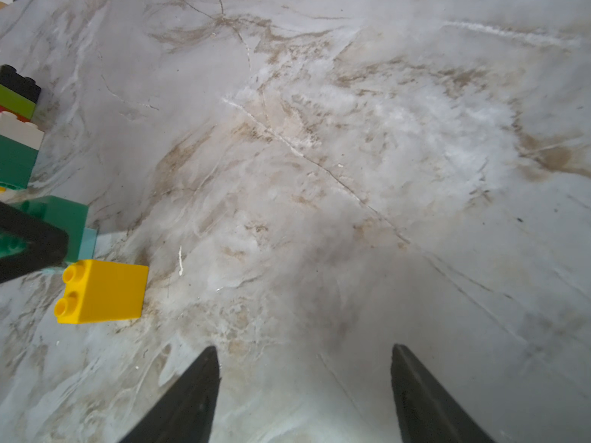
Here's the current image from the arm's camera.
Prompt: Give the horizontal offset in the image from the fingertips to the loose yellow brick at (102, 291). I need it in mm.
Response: Something like 116 mm left.

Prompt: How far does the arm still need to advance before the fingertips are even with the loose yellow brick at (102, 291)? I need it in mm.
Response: Still 47 mm.

